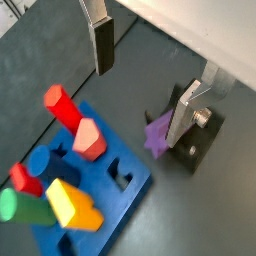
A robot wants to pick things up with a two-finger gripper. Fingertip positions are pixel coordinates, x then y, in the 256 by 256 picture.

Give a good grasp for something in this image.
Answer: [[68, 244], [77, 172]]

